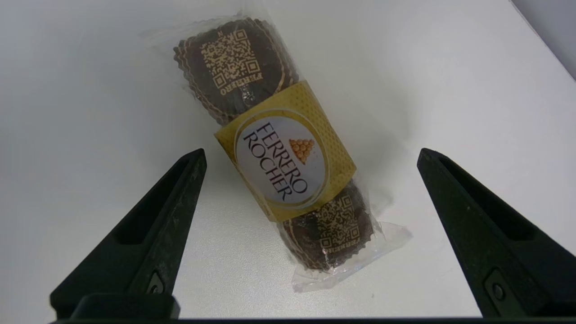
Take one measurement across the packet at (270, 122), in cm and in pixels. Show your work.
Real size ≈ 14.1 cm
Edge pixels: (209, 19), (357, 270)
Apparent size = √((357 - 209)² + (270 - 19)²) = 291 px
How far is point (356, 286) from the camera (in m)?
0.154
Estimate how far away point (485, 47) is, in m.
0.148
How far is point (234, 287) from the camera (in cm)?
14.6
